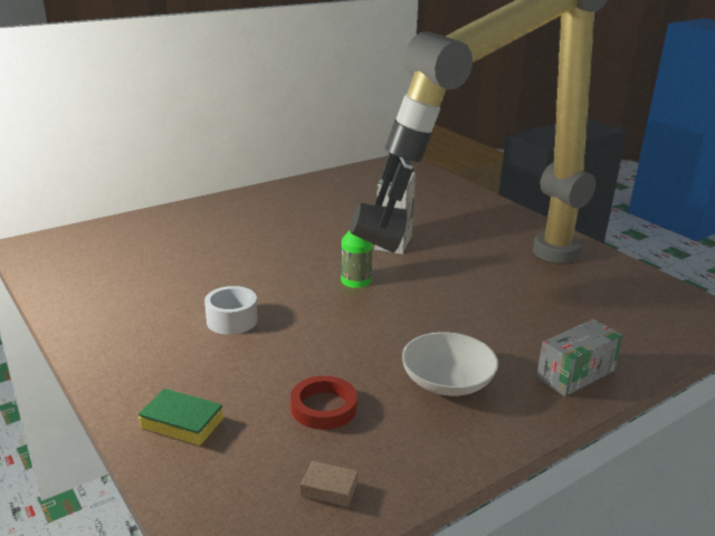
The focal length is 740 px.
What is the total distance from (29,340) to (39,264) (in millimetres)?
325

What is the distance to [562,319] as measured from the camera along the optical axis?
1419 mm

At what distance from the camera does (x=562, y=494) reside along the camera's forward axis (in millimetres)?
556

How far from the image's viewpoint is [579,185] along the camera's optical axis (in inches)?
60.73

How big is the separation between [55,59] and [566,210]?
1.141 metres

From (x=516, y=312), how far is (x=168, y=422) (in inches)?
27.62

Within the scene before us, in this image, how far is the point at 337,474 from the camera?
1010 mm

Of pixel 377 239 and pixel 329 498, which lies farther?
pixel 377 239

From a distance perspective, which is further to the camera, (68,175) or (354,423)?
(68,175)

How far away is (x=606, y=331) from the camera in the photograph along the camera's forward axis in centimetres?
124.9

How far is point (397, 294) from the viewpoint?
1.491 meters

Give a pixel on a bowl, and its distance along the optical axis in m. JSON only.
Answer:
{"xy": [449, 363], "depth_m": 1.275}

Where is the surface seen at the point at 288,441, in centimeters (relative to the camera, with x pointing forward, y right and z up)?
(109.8, -10.2, -25.8)

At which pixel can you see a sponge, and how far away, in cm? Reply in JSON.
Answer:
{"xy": [181, 415], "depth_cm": 110.0}

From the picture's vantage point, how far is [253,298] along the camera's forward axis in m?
1.368

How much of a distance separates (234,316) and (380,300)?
300mm

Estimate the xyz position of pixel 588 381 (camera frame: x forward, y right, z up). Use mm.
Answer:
(1233, 387, -190)

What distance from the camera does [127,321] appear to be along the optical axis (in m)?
1.379

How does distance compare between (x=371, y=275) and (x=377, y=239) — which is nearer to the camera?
(x=377, y=239)

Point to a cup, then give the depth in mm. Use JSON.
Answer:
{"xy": [372, 230], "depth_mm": 1315}
